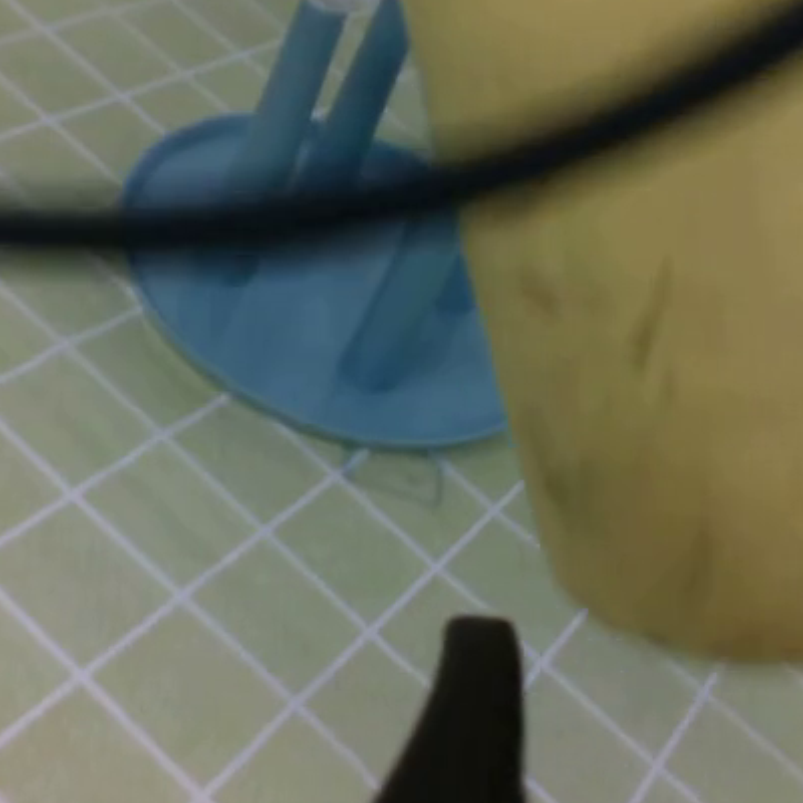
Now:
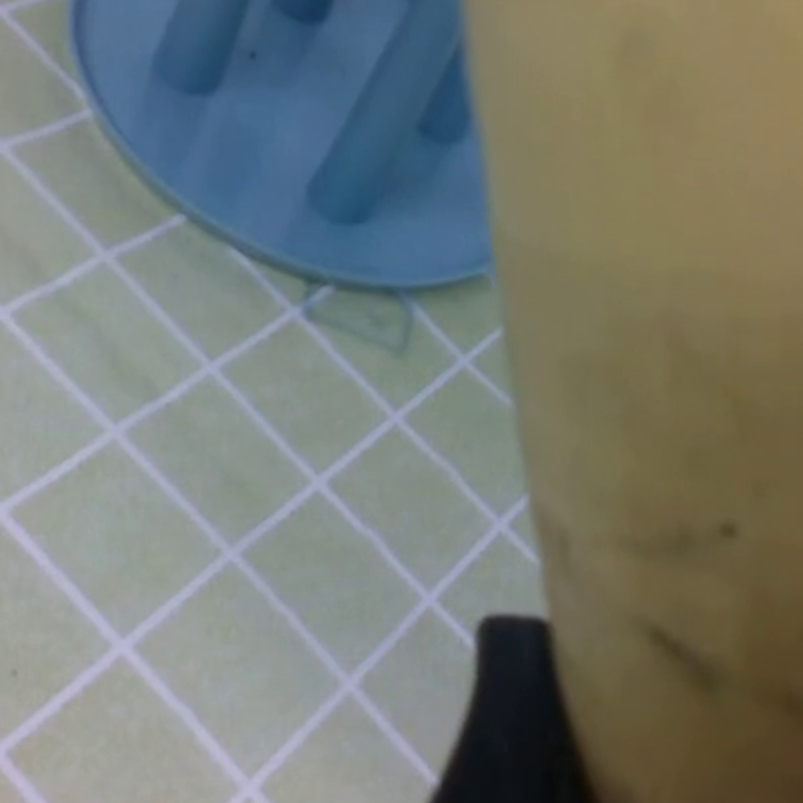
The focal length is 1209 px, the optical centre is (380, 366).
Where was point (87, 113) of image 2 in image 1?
[138, 310]
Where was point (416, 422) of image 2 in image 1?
[455, 570]
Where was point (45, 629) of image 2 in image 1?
[130, 785]
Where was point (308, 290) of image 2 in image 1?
[346, 454]
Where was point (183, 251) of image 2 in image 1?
[231, 427]
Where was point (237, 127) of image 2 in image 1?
[272, 312]
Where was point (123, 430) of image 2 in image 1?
[189, 594]
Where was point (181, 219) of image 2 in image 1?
[227, 397]
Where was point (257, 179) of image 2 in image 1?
[293, 357]
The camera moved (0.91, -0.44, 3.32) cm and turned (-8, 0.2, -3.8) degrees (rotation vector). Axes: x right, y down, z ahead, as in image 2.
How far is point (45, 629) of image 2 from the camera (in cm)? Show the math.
In image 1: (130, 785)
Lens distortion: small
Without the rotation = (130, 785) rotated by (8, -0.2, 3.8) degrees = (114, 587)
Disparity in x = 114 - 45 = 69 px
Pixels from centre = 114 - 380 = -266 px
Depth = (focal length × move right - pixels from centre × move ahead) / disparity = (1209 × 0.91 - (-266) × 3.32) / 69 = (1100.19 - (-883.12)) / 69 = 1983.31 / 69 = 28.7 cm
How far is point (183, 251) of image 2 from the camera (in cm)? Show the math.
In image 1: (231, 427)
Lens distortion: small
Without the rotation = (231, 427) rotated by (8, -0.2, 3.8) degrees = (228, 248)
Disparity in x = 228 - 183 = 45 px
Pixels from centre = 228 - 380 = -152 px
Depth = (focal length × move right - pixels from centre × move ahead) / disparity = (1209 × 0.91 - (-152) × 3.32) / 45 = (1100.19 - (-504.64)) / 45 = 1604.83 / 45 = 35.7 cm
